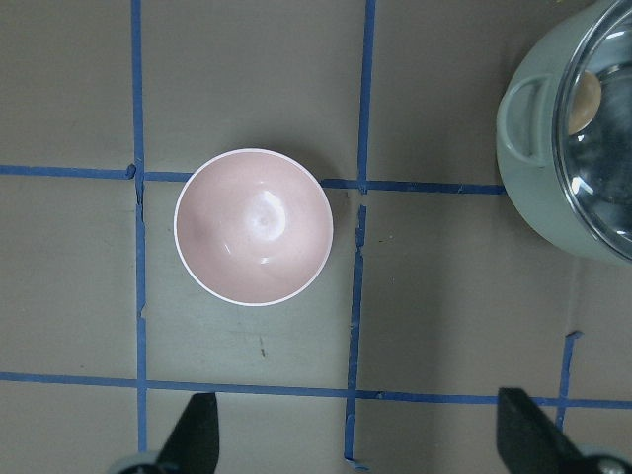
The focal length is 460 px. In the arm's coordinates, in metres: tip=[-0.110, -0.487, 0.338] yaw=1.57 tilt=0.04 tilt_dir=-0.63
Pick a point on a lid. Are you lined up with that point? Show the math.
Lid: at (593, 142)
Where the gripper would land: (337, 248)
Offset right in the picture ≈ 0.251 m
Offset up in the picture ≈ 0.109 m
Picture right, in the arm's axes = (cos(yaw), sin(yaw)) = (cos(1.57), sin(1.57)) = (0.001, 1.000)
Picture up, in the arm's axes = (-sin(yaw), cos(yaw)) = (-1.000, 0.001)
Move = offset right × picture right + offset up × picture up = 0.251 × (0.001, 1.000) + 0.109 × (-1.000, 0.001) = (-0.109, 0.251) m
New position = tip + move = (-0.110, -0.487) + (-0.109, 0.251) = (-0.219, -0.236) m
Length of the move = √((-0.109)² + 0.251²) = 0.274 m
Lined up (within 0.02 m)? 0.274 ≥ 0.02, so no
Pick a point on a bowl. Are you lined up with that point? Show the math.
Bowl: at (253, 222)
Where the gripper would land: (337, 248)
Offset right in the picture ≈ -0.090 m
Offset up in the picture ≈ 0.030 m
Picture right, in the arm's axes = (cos(yaw), sin(yaw)) = (cos(1.57), sin(1.57)) = (0.001, 1.000)
Picture up, in the arm's axes = (-sin(yaw), cos(yaw)) = (-1.000, 0.001)
Move = offset right × picture right + offset up × picture up = -0.090 × (0.001, 1.000) + 0.030 × (-1.000, 0.001) = (-0.030, -0.090) m
New position = tip + move = (-0.110, -0.487) + (-0.030, -0.090) = (-0.140, -0.577) m
Length of the move = √((-0.030)² + (-0.090)²) = 0.095 m
Lined up (within 0.02 m)? 0.095 ≥ 0.02, so no
